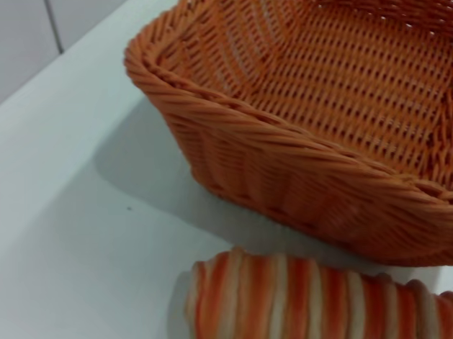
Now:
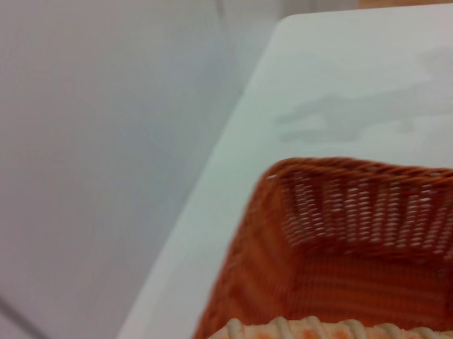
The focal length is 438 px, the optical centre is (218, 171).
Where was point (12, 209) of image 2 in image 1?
out of view
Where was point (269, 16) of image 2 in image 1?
out of view
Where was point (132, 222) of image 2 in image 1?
out of view
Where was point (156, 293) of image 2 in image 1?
[139, 6]
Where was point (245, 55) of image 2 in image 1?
out of view
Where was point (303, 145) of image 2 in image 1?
out of view
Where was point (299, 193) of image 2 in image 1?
out of view
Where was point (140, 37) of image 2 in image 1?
out of view
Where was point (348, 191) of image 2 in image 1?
out of view
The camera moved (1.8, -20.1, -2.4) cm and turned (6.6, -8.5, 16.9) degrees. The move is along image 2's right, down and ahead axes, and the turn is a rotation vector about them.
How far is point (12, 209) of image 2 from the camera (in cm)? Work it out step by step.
Match in image 1: out of view, so can't triangulate
Estimated depth: about 28.9 cm
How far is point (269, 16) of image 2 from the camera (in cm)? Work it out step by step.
Match in image 1: out of view, so can't triangulate
Estimated depth: about 67.8 cm
